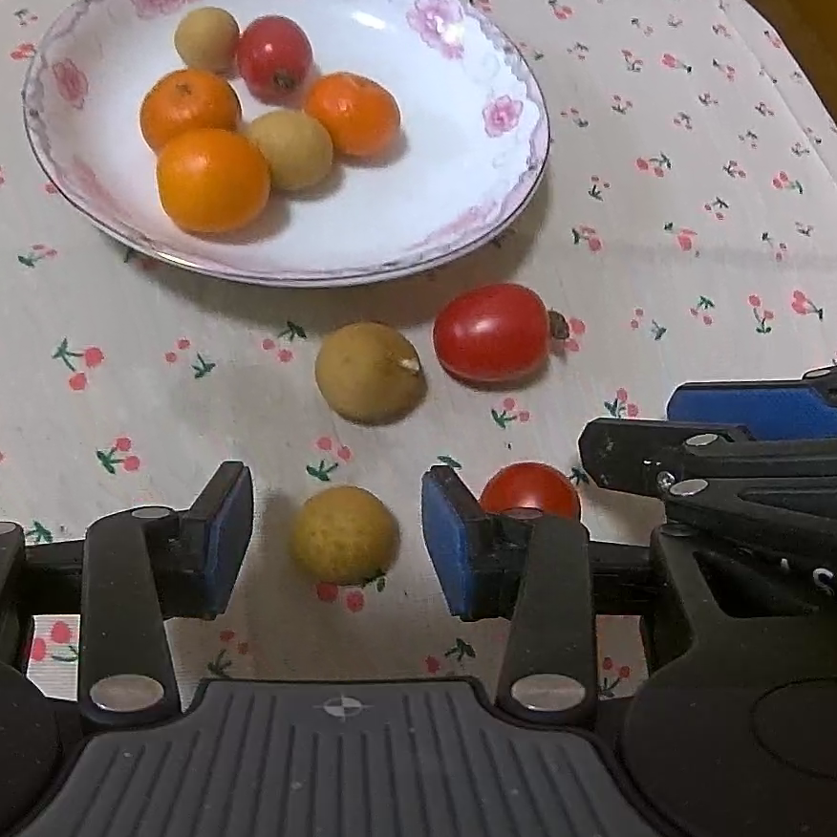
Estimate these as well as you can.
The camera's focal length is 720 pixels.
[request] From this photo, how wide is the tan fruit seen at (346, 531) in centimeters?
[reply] Something like 2.8 cm.
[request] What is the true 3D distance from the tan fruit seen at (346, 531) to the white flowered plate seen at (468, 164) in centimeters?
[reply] Close to 14.5 cm.
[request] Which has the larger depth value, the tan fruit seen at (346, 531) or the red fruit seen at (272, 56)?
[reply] The farther one is the red fruit.
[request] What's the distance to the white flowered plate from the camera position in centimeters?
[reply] It's 25.7 cm away.
